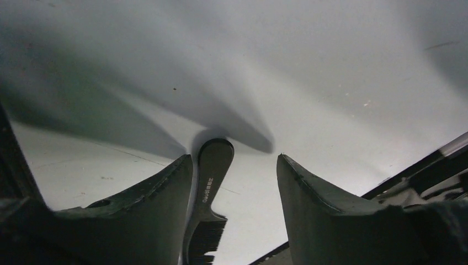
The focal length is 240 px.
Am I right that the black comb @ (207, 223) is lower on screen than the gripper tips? yes
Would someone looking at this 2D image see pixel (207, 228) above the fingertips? no
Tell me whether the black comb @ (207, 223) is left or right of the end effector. left
